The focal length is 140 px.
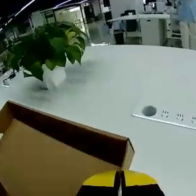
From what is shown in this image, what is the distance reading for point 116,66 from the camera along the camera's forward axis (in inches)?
25.39

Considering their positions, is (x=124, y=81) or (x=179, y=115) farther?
(x=124, y=81)

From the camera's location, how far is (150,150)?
27.5 centimetres

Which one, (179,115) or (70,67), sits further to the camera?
(70,67)

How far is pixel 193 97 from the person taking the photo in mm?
362

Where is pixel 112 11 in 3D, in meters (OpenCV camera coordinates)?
(0.428, -3.266, 4.521)

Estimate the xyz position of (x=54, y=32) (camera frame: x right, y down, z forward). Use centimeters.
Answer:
(-17.8, -25.9, 49.1)

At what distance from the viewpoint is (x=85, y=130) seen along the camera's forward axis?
0.164 m

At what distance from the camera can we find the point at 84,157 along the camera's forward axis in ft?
0.596

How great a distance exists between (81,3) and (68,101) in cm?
634.0

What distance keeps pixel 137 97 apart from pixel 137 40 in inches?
146.89

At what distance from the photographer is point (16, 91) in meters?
0.777

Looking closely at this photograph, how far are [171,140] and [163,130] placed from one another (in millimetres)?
35

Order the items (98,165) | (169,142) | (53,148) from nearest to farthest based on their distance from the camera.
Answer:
(98,165) < (53,148) < (169,142)

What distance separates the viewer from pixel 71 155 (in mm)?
190

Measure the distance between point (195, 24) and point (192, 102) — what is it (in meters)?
2.316

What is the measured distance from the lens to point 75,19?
5542 mm
